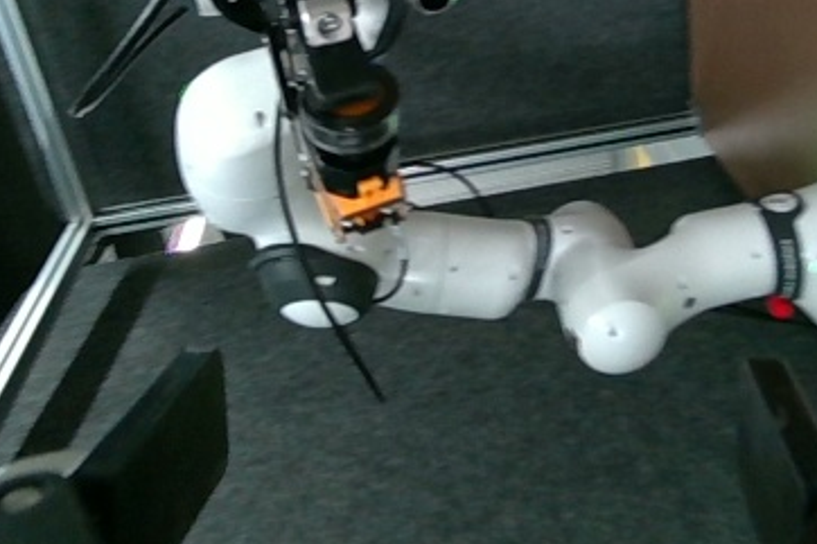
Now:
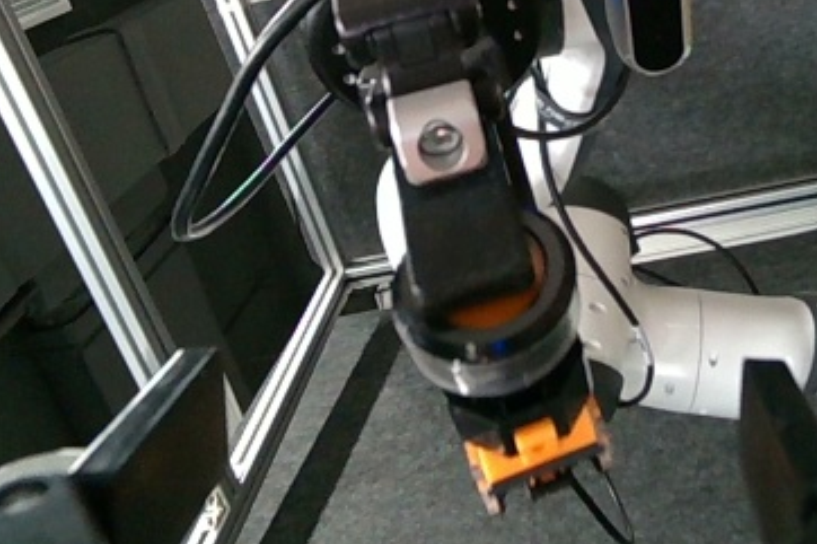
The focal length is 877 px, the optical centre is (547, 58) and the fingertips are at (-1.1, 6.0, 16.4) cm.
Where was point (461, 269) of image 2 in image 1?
[342, 86]
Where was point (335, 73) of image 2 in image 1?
out of view
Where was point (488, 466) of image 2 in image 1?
[341, 206]
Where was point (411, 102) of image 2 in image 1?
[313, 2]
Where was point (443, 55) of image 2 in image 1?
out of view
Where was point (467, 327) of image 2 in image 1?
[344, 115]
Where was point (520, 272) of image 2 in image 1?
[372, 89]
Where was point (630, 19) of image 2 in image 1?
out of view
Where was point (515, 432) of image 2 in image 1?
[359, 181]
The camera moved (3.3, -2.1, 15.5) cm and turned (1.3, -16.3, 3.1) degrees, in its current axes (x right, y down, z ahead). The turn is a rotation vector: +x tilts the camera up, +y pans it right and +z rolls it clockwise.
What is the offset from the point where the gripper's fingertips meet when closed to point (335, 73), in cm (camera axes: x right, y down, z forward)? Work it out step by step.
In image 1: out of view, so can't triangulate
Estimated depth ≈ 25.0 cm
Right of the camera = (x − centre x) × depth ÷ focal length = (335 − 547) × 25.0 ÷ 877 = -6.0 cm
Down from the camera = (y − centre y) × depth ÷ focal length = (73 − 58) × 25.0 ÷ 877 = 0.4 cm
From the fingertips = (right, down, depth) − fingertips = (-6.0, 0.4, 25.0) − (-1.1, 6.0, 16.4) = (-4.9, -5.6, 8.6) cm
Would closing now pinch that exact spot? no
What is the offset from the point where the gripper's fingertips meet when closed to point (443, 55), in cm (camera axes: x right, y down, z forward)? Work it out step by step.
In image 1: out of view, so can't triangulate
Estimated depth ≈ 18.8 cm
Right of the camera = (x − centre x) × depth ÷ focal length = (443 − 547) × 18.8 ÷ 877 = -2.2 cm
Down from the camera = (y − centre y) × depth ÷ focal length = (55 − 58) × 18.8 ÷ 877 = -0.1 cm
From the fingertips = (right, down, depth) − fingertips = (-2.2, -0.1, 18.8) − (-1.1, 6.0, 16.4) = (-1.1, -6.1, 2.4) cm
Would closing now pinch that exact spot? no
